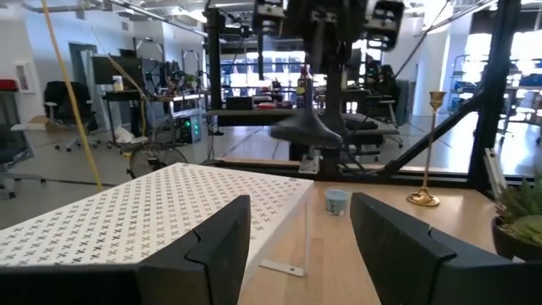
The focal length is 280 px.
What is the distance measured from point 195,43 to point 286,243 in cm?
527.2

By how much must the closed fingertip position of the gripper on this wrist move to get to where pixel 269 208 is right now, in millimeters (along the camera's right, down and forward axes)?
(-14, 33, 158)

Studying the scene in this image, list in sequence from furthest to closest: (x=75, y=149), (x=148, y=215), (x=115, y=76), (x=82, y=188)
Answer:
(x=75, y=149) → (x=115, y=76) → (x=82, y=188) → (x=148, y=215)

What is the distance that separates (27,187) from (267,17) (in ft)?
12.296

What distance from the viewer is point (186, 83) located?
486.1cm

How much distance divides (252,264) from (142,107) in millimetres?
4315

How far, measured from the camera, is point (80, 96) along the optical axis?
14.365 feet

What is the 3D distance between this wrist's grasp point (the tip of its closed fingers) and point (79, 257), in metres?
0.177

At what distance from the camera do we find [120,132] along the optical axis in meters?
4.076

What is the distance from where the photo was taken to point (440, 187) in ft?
2.213

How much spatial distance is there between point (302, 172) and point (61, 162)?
4.326 m

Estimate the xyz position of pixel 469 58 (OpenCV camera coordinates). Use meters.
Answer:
(3.127, -1.547, 4.320)

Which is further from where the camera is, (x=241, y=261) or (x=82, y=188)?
(x=82, y=188)

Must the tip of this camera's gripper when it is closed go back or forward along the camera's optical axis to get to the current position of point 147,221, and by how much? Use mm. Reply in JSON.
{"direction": "forward", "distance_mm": 135}

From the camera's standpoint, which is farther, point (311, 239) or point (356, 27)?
point (311, 239)

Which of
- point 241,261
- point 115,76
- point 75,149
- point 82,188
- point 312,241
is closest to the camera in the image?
point 241,261

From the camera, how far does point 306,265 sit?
0.380 m

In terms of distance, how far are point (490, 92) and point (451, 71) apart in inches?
182.13

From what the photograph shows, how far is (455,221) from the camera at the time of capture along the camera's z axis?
512mm

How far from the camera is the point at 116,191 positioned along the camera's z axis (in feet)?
1.024

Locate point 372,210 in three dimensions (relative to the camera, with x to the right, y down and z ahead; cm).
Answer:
(3.2, 1.8, 8.7)

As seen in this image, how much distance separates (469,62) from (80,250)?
18.029ft

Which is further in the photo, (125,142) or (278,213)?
(125,142)

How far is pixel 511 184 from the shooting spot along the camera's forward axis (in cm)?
62.2

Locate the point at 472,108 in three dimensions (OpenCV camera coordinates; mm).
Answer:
(463, -110, 631)

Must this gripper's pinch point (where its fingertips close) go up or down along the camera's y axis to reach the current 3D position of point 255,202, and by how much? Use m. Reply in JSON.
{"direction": "down", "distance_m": 0.029}

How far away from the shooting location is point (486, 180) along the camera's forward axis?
0.640 meters
